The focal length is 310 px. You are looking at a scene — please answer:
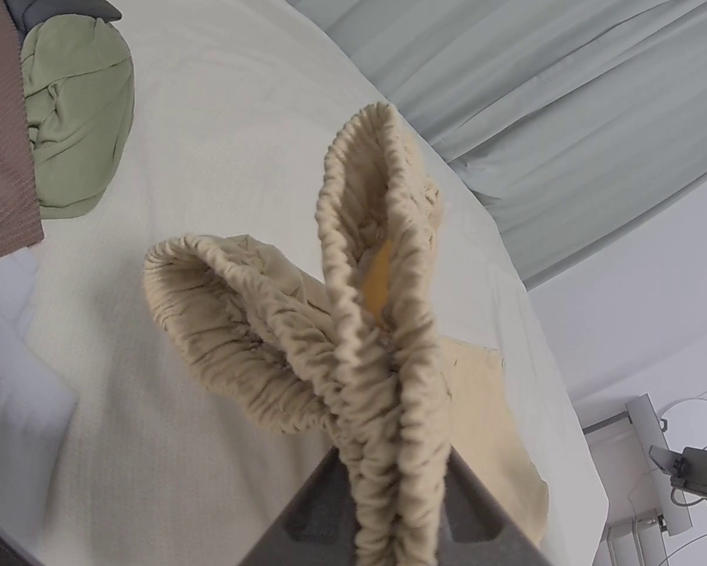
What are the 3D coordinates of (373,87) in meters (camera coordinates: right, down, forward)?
(0.056, -0.676, 0.945)

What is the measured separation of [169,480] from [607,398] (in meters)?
2.77

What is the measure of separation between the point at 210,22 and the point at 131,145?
294mm

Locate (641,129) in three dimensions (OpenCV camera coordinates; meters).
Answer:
(1.414, -0.756, 1.021)

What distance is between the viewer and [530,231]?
1606 mm

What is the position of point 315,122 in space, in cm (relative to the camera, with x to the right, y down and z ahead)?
(-5.8, -22.8, 40.7)

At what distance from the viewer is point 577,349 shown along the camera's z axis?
1.65m

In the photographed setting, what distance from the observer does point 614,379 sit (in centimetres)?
168.3

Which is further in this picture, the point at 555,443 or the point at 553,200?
the point at 553,200

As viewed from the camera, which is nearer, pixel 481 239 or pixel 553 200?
pixel 481 239

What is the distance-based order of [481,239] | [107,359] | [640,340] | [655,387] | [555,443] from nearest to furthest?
1. [107,359]
2. [555,443]
3. [481,239]
4. [640,340]
5. [655,387]

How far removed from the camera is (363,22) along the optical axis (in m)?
0.81

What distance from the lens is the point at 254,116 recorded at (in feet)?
0.98

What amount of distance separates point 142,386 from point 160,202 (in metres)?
0.12

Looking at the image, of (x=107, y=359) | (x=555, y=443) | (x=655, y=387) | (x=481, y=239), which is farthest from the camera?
(x=655, y=387)

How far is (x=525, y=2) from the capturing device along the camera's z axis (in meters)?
0.70

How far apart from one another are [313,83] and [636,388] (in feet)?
9.11

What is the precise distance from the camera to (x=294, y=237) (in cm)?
26.1

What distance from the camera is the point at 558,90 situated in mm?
928

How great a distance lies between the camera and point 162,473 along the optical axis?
0.383ft

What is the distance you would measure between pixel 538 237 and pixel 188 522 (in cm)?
198.0

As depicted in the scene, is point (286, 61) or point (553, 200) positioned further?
point (553, 200)

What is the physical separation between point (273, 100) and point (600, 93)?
1.42m
